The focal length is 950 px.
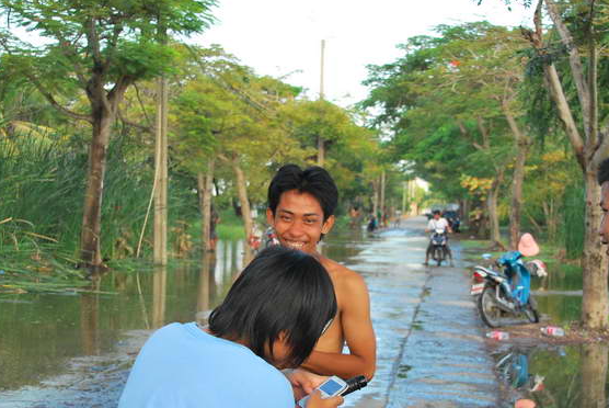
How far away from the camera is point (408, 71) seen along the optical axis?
34680 mm

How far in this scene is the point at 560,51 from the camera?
8.87 metres

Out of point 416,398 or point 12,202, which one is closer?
point 416,398

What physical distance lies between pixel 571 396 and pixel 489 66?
12.9 meters

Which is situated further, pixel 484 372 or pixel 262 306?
pixel 484 372

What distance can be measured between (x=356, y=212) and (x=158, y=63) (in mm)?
46134

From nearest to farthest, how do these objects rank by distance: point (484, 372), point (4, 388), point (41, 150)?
1. point (4, 388)
2. point (484, 372)
3. point (41, 150)

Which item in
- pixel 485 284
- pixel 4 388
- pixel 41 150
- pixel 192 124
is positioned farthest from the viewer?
pixel 192 124

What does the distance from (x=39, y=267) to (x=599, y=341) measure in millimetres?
7690

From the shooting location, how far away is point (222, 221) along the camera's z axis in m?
55.0

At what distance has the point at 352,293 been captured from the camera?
3245mm

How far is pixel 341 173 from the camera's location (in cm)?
4733

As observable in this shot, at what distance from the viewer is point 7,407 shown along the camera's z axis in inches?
254

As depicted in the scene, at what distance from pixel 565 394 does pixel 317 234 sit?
5019mm

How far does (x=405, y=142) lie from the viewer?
123 feet

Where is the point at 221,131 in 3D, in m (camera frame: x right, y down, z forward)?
(-2.21, -1.95, 25.54)

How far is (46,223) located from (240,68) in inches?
513

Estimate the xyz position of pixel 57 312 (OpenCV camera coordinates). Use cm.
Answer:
(-290, 127, 1122)

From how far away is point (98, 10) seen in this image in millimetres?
14172

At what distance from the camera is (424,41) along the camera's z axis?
109 ft

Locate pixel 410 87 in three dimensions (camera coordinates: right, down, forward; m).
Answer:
(3.36, -3.71, 30.11)

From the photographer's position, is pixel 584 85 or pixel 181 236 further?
pixel 181 236

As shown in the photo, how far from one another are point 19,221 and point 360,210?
191ft
